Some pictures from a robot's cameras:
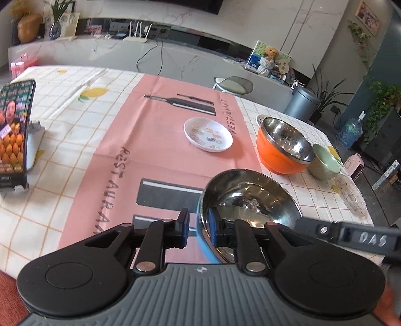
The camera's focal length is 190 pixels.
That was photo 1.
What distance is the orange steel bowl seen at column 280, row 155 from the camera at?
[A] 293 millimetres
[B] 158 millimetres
A
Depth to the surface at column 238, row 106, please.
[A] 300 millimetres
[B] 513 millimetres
B
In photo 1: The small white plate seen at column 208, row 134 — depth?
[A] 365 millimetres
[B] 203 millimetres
A
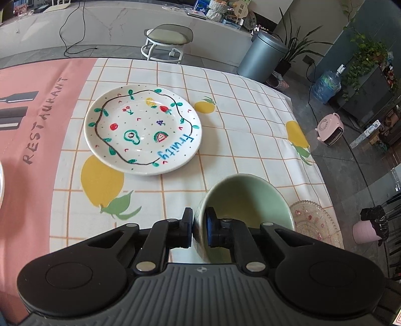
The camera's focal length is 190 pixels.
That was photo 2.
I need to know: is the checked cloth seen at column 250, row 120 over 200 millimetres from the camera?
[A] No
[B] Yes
B
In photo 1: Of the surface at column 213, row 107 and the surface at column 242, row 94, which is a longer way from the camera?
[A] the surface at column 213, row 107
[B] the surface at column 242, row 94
B
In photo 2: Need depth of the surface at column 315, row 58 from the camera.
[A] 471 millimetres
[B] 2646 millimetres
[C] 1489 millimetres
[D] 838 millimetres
C
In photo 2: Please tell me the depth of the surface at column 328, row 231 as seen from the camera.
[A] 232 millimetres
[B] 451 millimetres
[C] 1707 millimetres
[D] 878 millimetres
A
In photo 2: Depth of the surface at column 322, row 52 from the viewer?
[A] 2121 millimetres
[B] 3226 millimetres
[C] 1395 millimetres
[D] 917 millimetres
C
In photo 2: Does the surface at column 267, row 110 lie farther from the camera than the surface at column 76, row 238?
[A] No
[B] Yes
B
